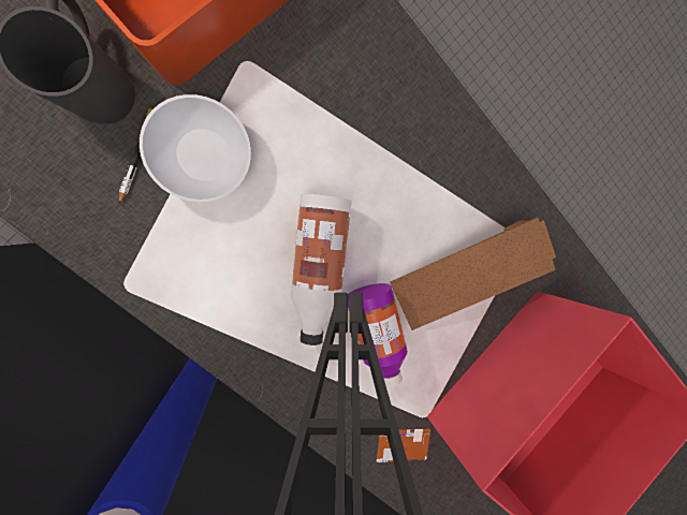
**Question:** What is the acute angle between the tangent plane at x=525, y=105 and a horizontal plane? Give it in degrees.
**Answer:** 0

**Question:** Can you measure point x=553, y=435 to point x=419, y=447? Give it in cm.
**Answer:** 24.4

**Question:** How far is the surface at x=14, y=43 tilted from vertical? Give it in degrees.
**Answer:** 0

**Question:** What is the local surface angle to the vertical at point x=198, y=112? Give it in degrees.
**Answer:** 37

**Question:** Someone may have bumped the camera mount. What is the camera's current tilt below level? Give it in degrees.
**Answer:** 77

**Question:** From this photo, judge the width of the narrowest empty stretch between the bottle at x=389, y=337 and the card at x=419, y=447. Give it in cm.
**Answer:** 9.9

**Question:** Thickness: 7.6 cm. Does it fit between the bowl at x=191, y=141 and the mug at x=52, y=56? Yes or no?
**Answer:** no

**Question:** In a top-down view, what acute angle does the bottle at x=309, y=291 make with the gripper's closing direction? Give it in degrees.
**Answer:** 83

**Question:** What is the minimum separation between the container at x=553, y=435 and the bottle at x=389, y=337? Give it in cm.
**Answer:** 10.4

